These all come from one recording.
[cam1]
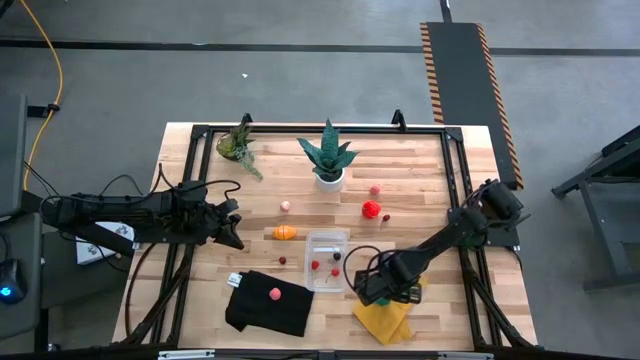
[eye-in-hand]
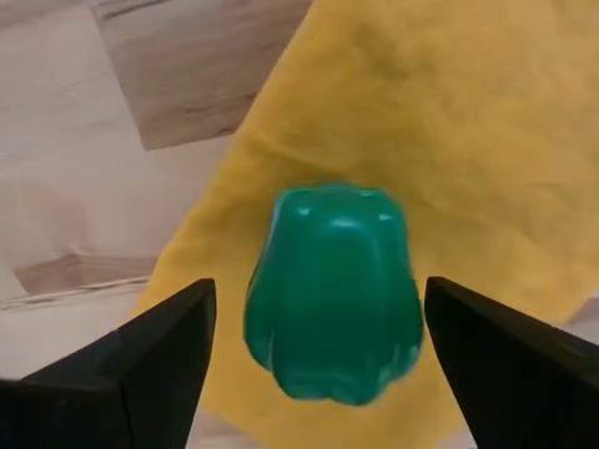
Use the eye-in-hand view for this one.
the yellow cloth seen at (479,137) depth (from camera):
10.6 centimeters
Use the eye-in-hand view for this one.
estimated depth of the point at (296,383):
9.7 centimeters
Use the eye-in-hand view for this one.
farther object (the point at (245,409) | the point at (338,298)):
the point at (245,409)
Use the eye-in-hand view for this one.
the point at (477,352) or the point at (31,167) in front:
the point at (477,352)
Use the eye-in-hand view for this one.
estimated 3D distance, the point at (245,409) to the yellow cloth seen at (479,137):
13.7 centimeters
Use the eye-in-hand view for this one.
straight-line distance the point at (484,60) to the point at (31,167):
12.9 centimeters
